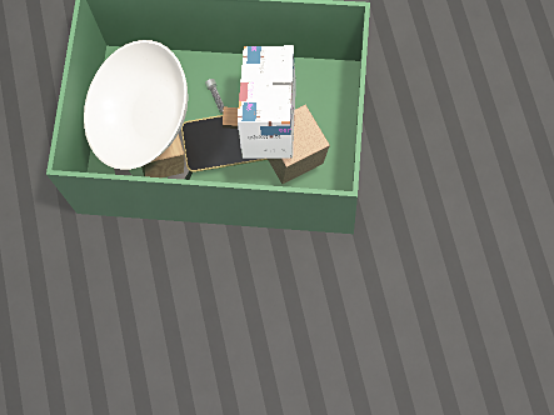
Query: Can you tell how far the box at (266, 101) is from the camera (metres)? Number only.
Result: 1.26
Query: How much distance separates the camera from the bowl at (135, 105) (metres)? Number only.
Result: 1.38
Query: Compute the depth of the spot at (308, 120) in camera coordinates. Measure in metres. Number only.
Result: 1.34
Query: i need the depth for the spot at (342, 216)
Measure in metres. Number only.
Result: 1.35
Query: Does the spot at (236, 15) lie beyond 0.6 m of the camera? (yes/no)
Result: Yes.
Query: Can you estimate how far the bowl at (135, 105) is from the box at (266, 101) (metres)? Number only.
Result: 0.21
